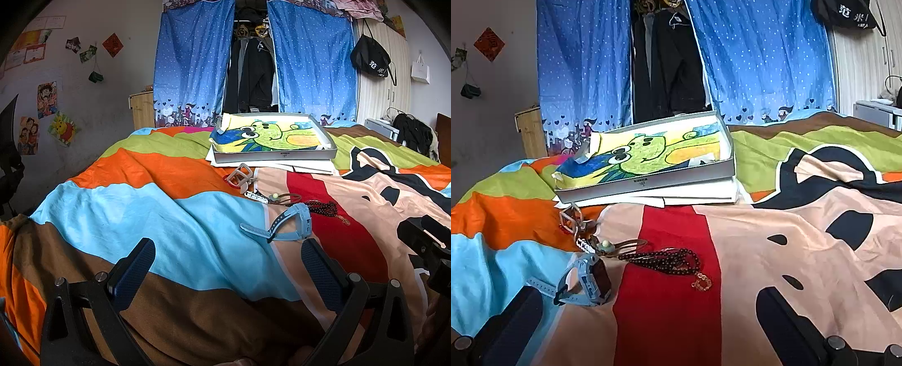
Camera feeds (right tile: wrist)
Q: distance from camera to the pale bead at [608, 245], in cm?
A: About 35.1 centimeters
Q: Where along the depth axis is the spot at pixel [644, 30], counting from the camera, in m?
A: About 1.149 meters
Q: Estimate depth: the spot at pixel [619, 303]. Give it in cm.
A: About 23.7 centimeters
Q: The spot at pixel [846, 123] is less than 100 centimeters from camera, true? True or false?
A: True
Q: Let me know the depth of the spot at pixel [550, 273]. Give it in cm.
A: About 28.6 centimeters
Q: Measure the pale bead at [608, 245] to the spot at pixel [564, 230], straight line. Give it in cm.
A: About 11.3 centimeters
